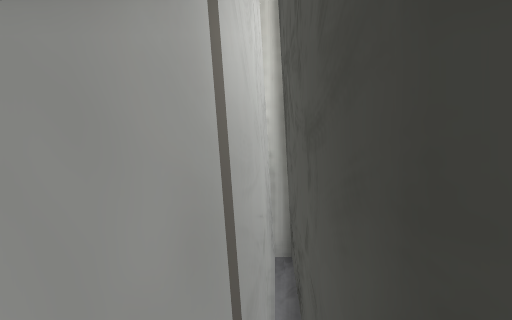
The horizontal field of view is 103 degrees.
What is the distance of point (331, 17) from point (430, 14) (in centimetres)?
23.0

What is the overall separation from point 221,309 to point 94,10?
244 mm

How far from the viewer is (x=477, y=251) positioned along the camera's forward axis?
101 mm

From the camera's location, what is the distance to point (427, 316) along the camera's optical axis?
5.47 inches

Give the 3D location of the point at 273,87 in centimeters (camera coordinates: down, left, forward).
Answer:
(-63.9, -15.4, 179.9)

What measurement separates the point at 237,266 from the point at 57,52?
295mm

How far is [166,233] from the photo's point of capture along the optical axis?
11.4 centimetres

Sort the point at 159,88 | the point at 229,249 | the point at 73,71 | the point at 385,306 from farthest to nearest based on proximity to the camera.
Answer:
the point at 229,249
the point at 385,306
the point at 159,88
the point at 73,71

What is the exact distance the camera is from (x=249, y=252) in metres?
0.41

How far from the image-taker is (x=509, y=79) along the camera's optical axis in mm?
83

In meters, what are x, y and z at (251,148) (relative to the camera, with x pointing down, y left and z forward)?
(-0.031, 0.012, 0.544)

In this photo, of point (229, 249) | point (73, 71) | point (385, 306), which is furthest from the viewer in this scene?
point (229, 249)

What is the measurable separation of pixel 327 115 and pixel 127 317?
1.198 feet

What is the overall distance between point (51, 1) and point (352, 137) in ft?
0.87

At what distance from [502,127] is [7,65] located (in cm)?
16.9

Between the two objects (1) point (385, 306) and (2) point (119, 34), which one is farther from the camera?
(1) point (385, 306)

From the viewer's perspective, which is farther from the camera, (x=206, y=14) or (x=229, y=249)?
(x=229, y=249)

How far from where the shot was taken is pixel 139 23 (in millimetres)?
101

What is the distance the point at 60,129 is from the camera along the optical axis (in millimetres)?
61

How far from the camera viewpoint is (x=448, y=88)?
4.41 inches

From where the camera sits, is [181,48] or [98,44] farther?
[181,48]

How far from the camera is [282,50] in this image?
153.9 centimetres

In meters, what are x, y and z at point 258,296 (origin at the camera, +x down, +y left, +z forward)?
(0.341, -0.006, 0.509)
